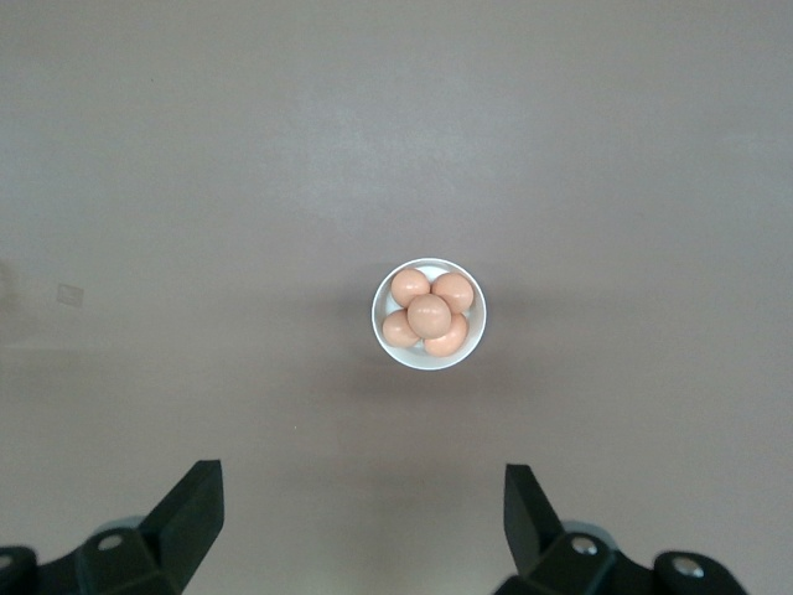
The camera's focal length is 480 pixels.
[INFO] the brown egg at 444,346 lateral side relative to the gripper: Right
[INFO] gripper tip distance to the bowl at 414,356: 35.8 centimeters
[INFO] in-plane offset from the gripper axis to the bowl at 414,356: Right: 3.0 centimeters / down: 4.3 centimeters
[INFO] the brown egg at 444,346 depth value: 50.6 centimeters
